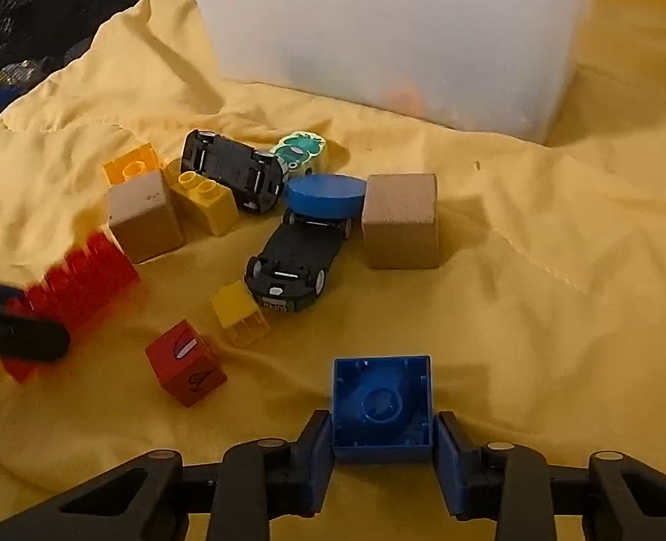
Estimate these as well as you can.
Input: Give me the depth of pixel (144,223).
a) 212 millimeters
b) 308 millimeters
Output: a
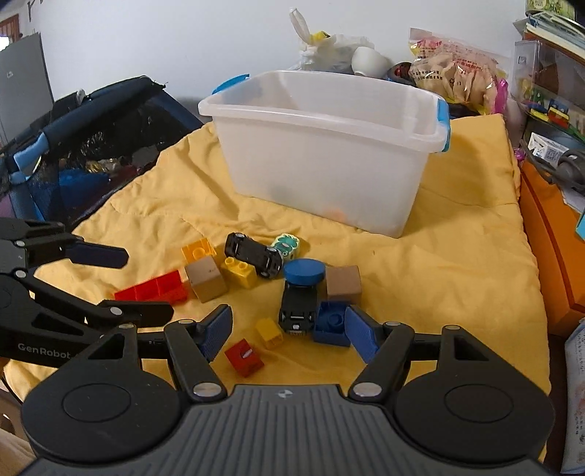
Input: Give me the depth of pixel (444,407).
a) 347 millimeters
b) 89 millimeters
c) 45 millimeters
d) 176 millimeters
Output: c
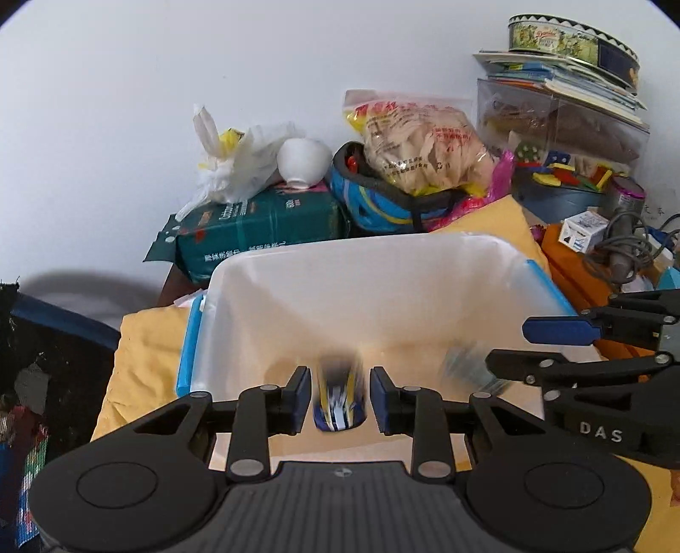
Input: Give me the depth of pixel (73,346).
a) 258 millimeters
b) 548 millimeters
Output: b
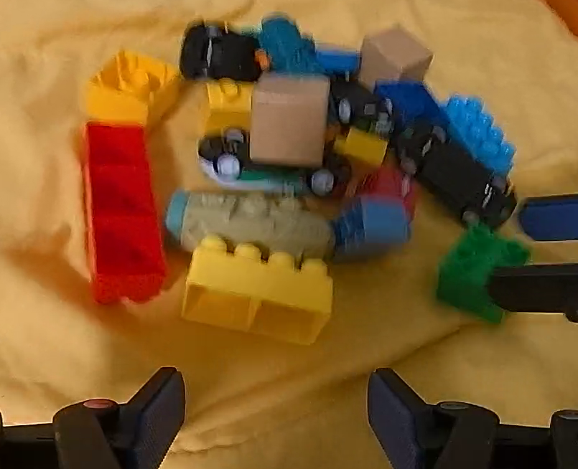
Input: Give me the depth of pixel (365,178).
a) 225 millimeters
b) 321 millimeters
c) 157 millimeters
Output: a
